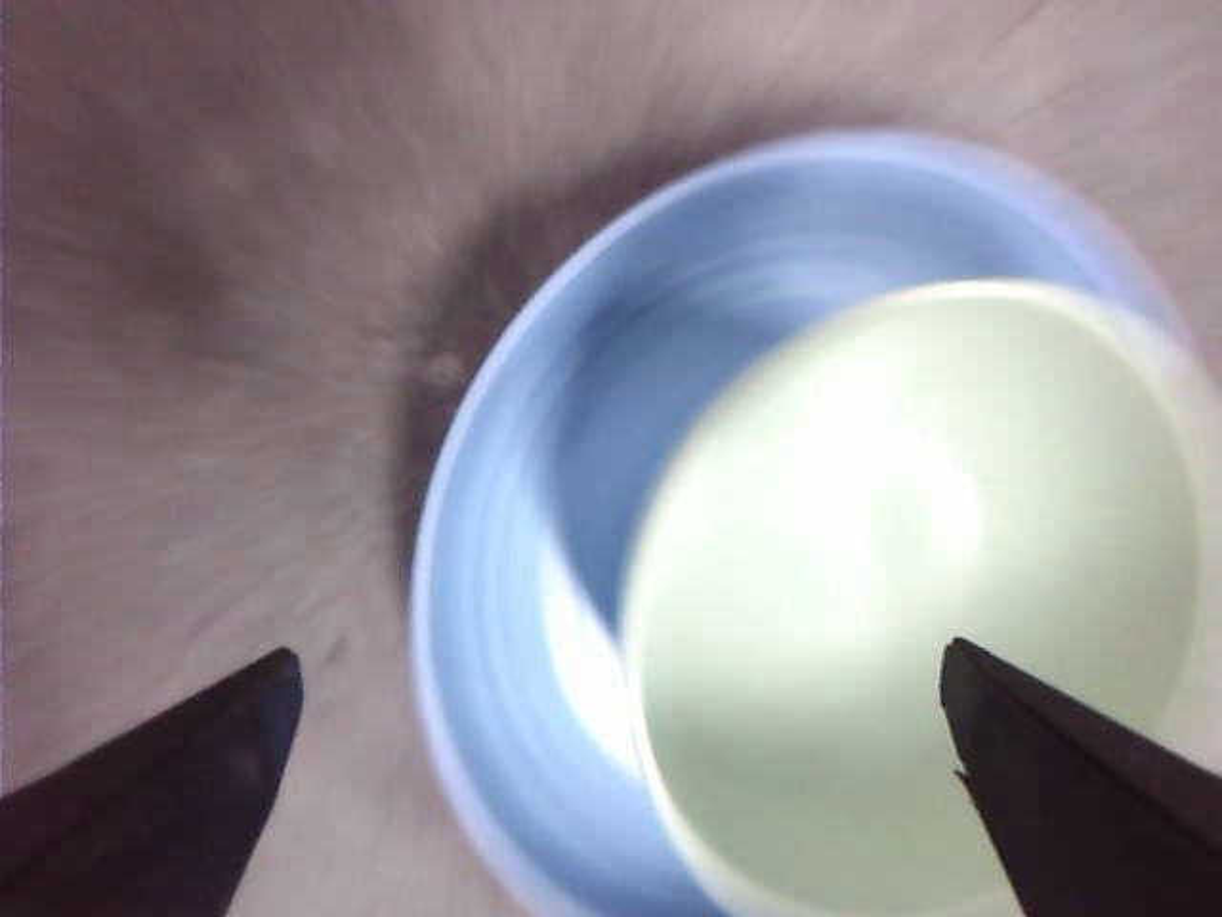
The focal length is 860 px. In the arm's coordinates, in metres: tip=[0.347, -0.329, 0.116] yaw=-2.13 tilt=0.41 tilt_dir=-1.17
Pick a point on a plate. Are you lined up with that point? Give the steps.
Plate: pixel (506, 574)
Going straight down, the gripper lands at: (544, 575)
Error right in the picture ~ -0.009 m
Error up in the picture ~ 0.001 m
Picture right, in the arm's axes = (cos(yaw), sin(yaw)) = (cos(-2.13), sin(-2.13)) = (-0.531, -0.848)
Picture up, in the arm's axes = (-sin(yaw), cos(yaw)) = (0.848, -0.531)
Move = error right * picture right + error up * picture up = -0.009 * (-0.531, -0.848) + 0.001 * (0.848, -0.531) = (0.006, 0.007) m
Target = tip + move = (0.347, -0.329) + (0.006, 0.007) = (0.353, -0.322) m
Distance to move = sqrt(0.006**2 + 0.007**2) = 0.009 m
Lined up (within 0.02 m)? 0.009 < 0.02, so yes
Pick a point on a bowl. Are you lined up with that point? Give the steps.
Bowl: pixel (898, 593)
Going straight down, the gripper lands at: (544, 575)
Error right in the picture ~ 0.096 m
Error up in the picture ~ -0.010 m
Picture right, in the arm's axes = (cos(yaw), sin(yaw)) = (cos(-2.13), sin(-2.13)) = (-0.531, -0.848)
Picture up, in the arm's axes = (-sin(yaw), cos(yaw)) = (0.848, -0.531)
Move = error right * picture right + error up * picture up = 0.096 * (-0.531, -0.848) + (-0.010) * (0.848, -0.531) = (-0.059, -0.076) m
Target = tip + move = (0.347, -0.329) + (-0.059, -0.076) = (0.288, -0.405) m
Distance to move = sqrt((-0.059)**2 + (-0.076)**2) = 0.096 m
Lined up (within 0.02 m)? 0.096 >= 0.02, so no
